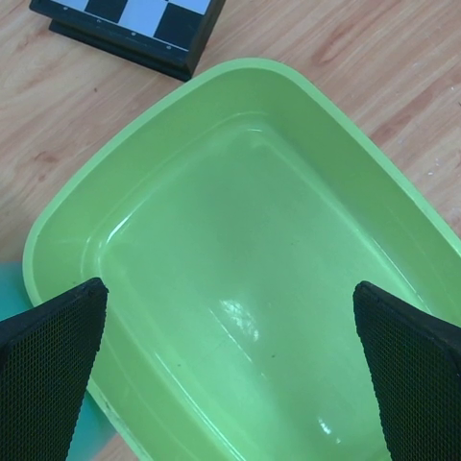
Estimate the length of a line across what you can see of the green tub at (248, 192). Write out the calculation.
Physical size ≈ 28.5 cm
Edge pixels: (103, 412), (410, 182)
Apparent size = √((410 - 103)² + (412 - 182)²) = 384 px
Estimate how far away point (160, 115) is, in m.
0.325
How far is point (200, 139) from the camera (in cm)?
39.3
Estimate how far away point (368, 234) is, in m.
0.380
